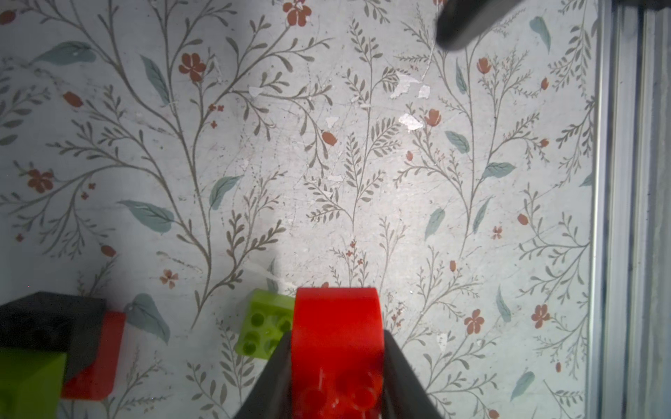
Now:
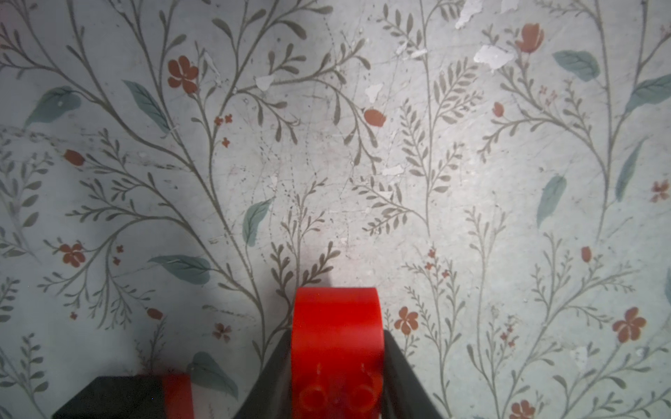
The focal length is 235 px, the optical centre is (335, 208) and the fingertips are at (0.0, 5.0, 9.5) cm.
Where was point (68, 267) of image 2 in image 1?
[31, 191]
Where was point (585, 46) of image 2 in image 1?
[462, 132]
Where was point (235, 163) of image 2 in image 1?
[217, 142]
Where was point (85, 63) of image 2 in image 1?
[110, 31]
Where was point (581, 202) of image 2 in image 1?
[452, 229]
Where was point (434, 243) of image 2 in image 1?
[355, 237]
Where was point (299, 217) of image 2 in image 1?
[259, 195]
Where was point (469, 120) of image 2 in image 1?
[390, 157]
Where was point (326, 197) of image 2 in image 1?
[283, 185]
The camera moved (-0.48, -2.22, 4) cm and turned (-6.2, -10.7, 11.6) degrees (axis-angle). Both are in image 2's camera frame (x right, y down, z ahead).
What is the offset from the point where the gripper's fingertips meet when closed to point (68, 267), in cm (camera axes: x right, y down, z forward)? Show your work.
In image 1: (31, 191)
Lens distortion: small
Without the rotation = (31, 191) rotated by (6.2, 10.7, -11.6) degrees = (126, 217)
Disparity in x = 126 - 68 = 58 px
Pixels from centre = 126 - 335 = -209 px
Depth = (focal length * move right - pixels from centre * move ahead) / disparity = (235 * (-0.48) - (-209) * 4) / 58 = (-112.8 - (-836)) / 58 = 723.2 / 58 = 12.5 cm
Right of the camera ≈ -14.3 cm
Down from the camera ≈ 2.9 cm
Offset = (right, down, depth) - fingertips = (-14.3, 2.9, 12.5) - (0.0, 5.0, 9.5) = (-14.3, -2.1, 3.0) cm
Between the fingers? no
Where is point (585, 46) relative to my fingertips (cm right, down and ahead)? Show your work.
In image 1: (462, 132)
Lens distortion: small
Without the rotation = (462, 132) rotated by (6.2, 10.7, -11.6) degrees = (509, 57)
Disparity in x = 509 - 585 = -76 px
Pixels from centre = 509 - 335 = 174 px
Depth = (focal length * move right - pixels from centre * move ahead) / disparity = (235 * (-0.48) - 174 * 4) / (-76) = (-112.8 - 696) / (-76) = -808.8 / (-76) = 10.6 cm
Right of the camera ≈ 11.4 cm
Down from the camera ≈ -6.9 cm
Offset = (right, down, depth) - fingertips = (11.4, -6.9, 10.6) - (0.0, 5.0, 9.5) = (11.4, -11.9, 1.1) cm
Between the fingers? no
